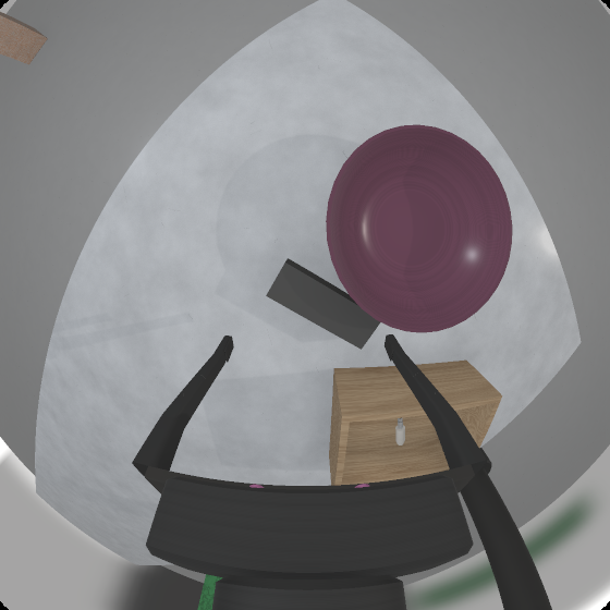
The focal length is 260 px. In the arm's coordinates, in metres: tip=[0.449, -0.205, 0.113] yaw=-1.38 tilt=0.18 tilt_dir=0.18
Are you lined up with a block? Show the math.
Block: at (321, 304)
Spot straight below the gripper: (308, 312)
Gap right in the picture ~ 0.012 m
Gap up in the picture ~ 0.007 m
Picture right, in the arm's axes = (cos(yaw), sin(yaw)) = (cos(-1.38), sin(-1.38)) = (0.190, -0.982)
Picture up, in the arm's axes = (-sin(yaw), cos(yaw)) = (0.982, 0.190)
Move = gap right * picture right + gap up * picture up = 0.012 * (0.190, -0.982) + 0.007 * (0.982, 0.190) = (0.009, -0.010) m
Target = tip + move = (0.449, -0.205) + (0.009, -0.010) = (0.458, -0.215) m
Distance to move = sqrt(0.009**2 + (-0.010)**2) = 0.013 m
Lined up (within 0.02 m)? 0.013 < 0.02, so yes
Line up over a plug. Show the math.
Plug: at (400, 432)
Spot straight below the gripper: (308, 312)
Gap right in the picture ~ 0.115 m
Gap up in the picture ~ -0.168 m
Picture right, in the arm's axes = (cos(yaw), sin(yaw)) = (cos(-1.38), sin(-1.38)) = (0.190, -0.982)
Picture up, in the arm's axes = (-sin(yaw), cos(yaw)) = (0.982, 0.190)
Move = gap right * picture right + gap up * picture up = 0.115 * (0.190, -0.982) + (-0.168) * (0.982, 0.190) = (-0.143, -0.145) m
Target = tip + move = (0.449, -0.205) + (-0.143, -0.145) = (0.306, -0.350) m
Distance to move = sqrt((-0.143)**2 + (-0.145)**2) = 0.204 m
Lined up before the move (within 0.02 m)? 0.204 >= 0.02, so no
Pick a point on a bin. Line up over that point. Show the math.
Bin: at (398, 401)
Spot straight below the gripper: (308, 312)
Gap right in the picture ~ 0.080 m
Gap up in the picture ~ -0.075 m
Picture right, in the arm's axes = (cos(yaw), sin(yaw)) = (cos(-1.38), sin(-1.38)) = (0.190, -0.982)
Picture up, in the arm's axes = (-sin(yaw), cos(yaw)) = (0.982, 0.190)
Move = gap right * picture right + gap up * picture up = 0.080 * (0.190, -0.982) + (-0.075) * (0.982, 0.190) = (-0.058, -0.093) m
Target = tip + move = (0.449, -0.205) + (-0.058, -0.093) = (0.391, -0.298) m
Distance to move = sqrt((-0.058)**2 + (-0.093)**2) = 0.110 m
Lined up before the move (within 0.02 m)? 0.110 >= 0.02, so no
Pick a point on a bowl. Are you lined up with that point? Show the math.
Bowl: at (418, 228)
Spot straight below the gripper: (308, 312)
Gap right in the picture ~ 0.107 m
Gap up in the picture ~ 0.075 m
Picture right, in the arm's axes = (cos(yaw), sin(yaw)) = (cos(-1.38), sin(-1.38)) = (0.190, -0.982)
Picture up, in the arm's axes = (-sin(yaw), cos(yaw)) = (0.982, 0.190)
Move = gap right * picture right + gap up * picture up = 0.107 * (0.190, -0.982) + 0.075 * (0.982, 0.190) = (0.094, -0.091) m
Target = tip + move = (0.449, -0.205) + (0.094, -0.091) = (0.543, -0.296) m
Distance to move = sqrt(0.094**2 + (-0.091)**2) = 0.131 m
Lined up (within 0.02 m)? 0.131 >= 0.02, so no
